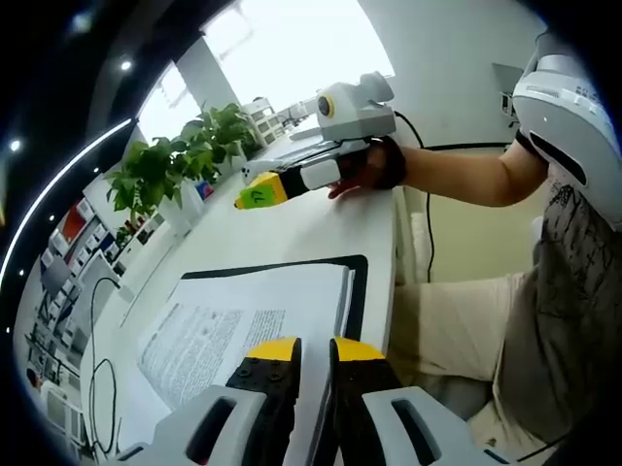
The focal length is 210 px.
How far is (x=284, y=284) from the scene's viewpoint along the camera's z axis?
0.193m

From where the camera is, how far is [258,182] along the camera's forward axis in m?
0.179

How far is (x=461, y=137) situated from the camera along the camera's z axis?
1.602 metres

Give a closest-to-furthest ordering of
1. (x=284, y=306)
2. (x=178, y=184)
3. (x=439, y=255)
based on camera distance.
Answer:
(x=284, y=306) < (x=178, y=184) < (x=439, y=255)

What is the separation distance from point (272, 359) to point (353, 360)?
0.122 feet

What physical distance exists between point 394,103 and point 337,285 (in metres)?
2.238

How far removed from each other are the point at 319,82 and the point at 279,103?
1.766ft

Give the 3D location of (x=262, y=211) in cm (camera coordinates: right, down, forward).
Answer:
(-9.5, -6.2, 36.0)

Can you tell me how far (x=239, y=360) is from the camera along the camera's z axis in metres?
0.147

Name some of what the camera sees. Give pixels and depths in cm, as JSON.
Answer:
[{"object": "bound document", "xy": [244, 311], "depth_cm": 18.9}, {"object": "black backing board", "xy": [357, 291], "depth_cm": 16.2}]

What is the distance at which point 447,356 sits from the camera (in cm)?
27.1

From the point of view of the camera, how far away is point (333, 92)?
6.39 inches

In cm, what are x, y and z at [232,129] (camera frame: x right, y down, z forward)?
(-34.7, -48.5, 71.1)

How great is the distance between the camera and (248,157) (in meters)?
0.861

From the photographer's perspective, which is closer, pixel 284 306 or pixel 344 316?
pixel 344 316

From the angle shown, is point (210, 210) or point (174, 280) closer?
point (174, 280)

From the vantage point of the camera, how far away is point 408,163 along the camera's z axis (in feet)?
0.767

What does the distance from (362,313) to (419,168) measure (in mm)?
202
